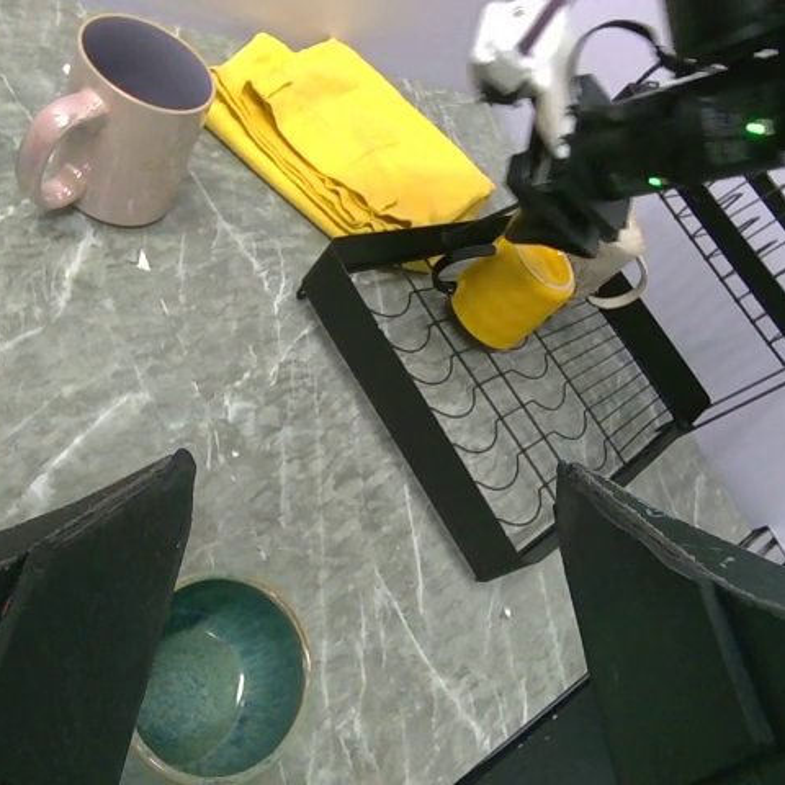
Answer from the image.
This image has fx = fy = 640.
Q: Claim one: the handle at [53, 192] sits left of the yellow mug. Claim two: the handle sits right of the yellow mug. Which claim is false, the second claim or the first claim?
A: The second claim.
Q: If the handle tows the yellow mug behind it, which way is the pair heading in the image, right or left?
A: Left.
